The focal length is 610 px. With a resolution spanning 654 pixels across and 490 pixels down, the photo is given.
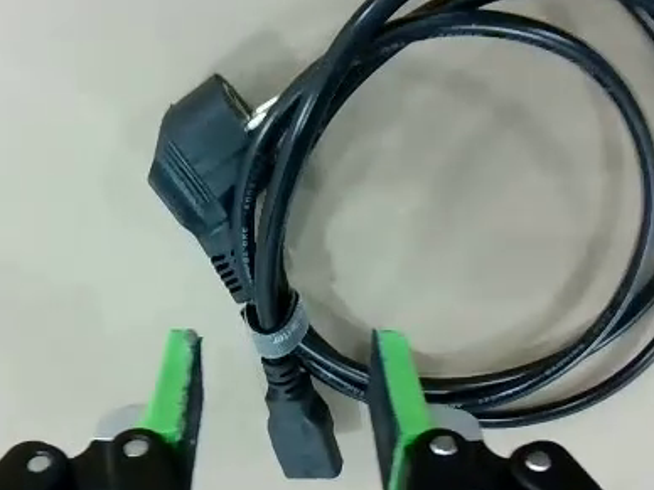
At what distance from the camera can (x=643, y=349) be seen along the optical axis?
0.651ft

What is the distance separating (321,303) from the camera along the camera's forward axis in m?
0.213

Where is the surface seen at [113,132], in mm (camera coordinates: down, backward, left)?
(-39, -198, 73)

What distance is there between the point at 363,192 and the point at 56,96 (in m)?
0.112

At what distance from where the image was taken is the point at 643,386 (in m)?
0.209

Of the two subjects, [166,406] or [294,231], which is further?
[294,231]

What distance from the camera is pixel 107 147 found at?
0.201 meters

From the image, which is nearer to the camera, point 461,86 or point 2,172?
point 461,86

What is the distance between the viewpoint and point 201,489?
0.258 m

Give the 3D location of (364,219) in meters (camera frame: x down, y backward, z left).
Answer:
(-0.008, -0.199, -0.012)

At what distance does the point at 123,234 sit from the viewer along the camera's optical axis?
213 millimetres

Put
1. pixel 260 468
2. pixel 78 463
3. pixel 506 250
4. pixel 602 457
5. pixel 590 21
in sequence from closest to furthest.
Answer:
pixel 78 463, pixel 590 21, pixel 506 250, pixel 602 457, pixel 260 468

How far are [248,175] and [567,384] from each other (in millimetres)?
142

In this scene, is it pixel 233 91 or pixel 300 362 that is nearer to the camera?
pixel 233 91

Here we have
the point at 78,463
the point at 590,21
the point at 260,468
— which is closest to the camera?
the point at 78,463

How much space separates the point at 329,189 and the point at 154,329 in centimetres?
8.9

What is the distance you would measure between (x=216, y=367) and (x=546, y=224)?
132 millimetres

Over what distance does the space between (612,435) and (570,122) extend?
0.127 metres

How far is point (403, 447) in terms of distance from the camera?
4.29 inches

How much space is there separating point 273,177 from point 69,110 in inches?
3.57

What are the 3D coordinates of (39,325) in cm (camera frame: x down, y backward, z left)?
(3.5, -23.5, 12.0)

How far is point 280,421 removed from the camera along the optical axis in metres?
0.207

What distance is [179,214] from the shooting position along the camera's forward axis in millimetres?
177
